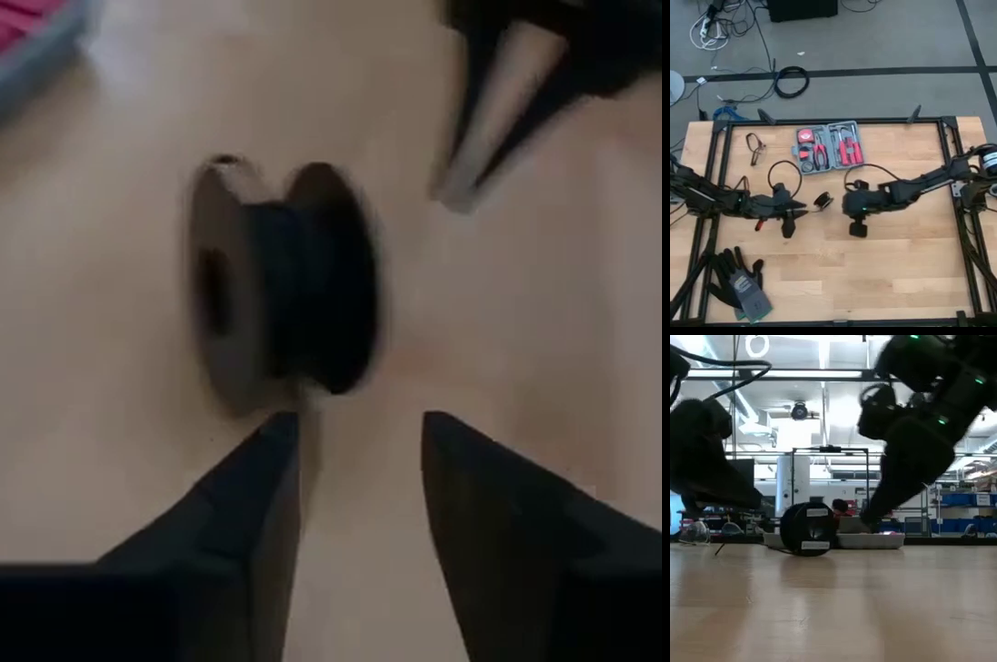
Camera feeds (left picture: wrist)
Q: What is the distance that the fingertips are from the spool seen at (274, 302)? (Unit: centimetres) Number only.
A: 4.6
